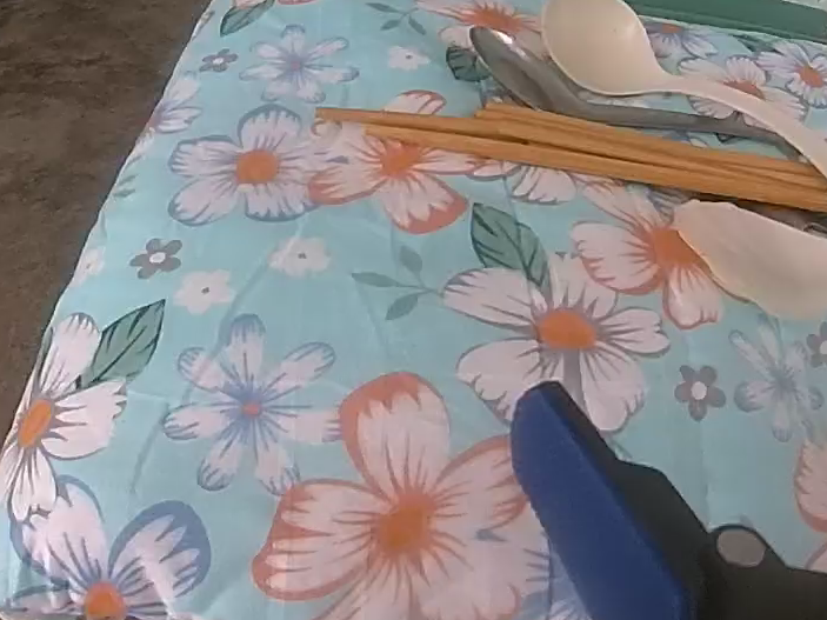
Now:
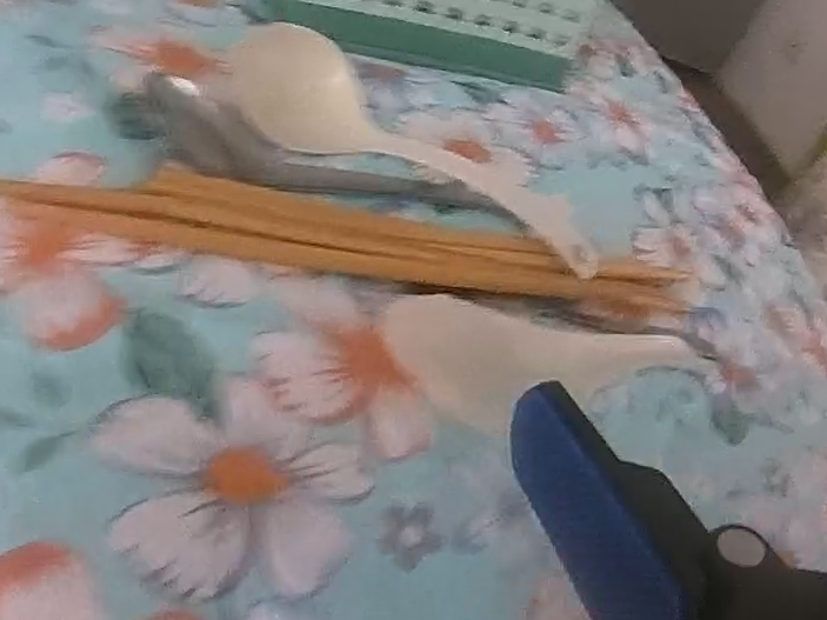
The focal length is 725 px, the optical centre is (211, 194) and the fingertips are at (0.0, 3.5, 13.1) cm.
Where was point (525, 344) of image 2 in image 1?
[796, 248]
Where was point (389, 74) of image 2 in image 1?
[673, 30]
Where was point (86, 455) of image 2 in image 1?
[439, 308]
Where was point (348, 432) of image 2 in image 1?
[650, 301]
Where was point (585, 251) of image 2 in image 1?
out of view
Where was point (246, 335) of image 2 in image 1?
[566, 225]
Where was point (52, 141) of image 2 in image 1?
[397, 83]
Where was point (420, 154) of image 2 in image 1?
[704, 90]
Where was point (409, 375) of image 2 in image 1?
[699, 262]
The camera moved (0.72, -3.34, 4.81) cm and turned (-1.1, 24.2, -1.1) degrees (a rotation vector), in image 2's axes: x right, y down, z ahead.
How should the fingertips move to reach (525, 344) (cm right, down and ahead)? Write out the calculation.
Same point in image 1: (796, 248)
Lens distortion: too large to triangulate
Depth by eye ≈ 23.2 cm
Right of the camera ≈ 10.9 cm
Down from the camera ≈ 5.2 cm
From the fingertips = (right, down, depth) − fingertips = (10.9, 5.2, 23.2) − (0.0, 3.5, 13.1) = (10.9, 1.7, 10.1) cm
Between the fingers? no
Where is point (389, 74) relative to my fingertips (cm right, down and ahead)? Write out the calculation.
Same point in image 1: (673, 30)
Lens distortion: too large to triangulate
Depth by eye ≈ 34.6 cm
Right of the camera ≈ 8.8 cm
Down from the camera ≈ -5.9 cm
From the fingertips = (right, down, depth) − fingertips = (8.8, -5.9, 34.6) − (0.0, 3.5, 13.1) = (8.8, -9.4, 21.5) cm
Between the fingers? no
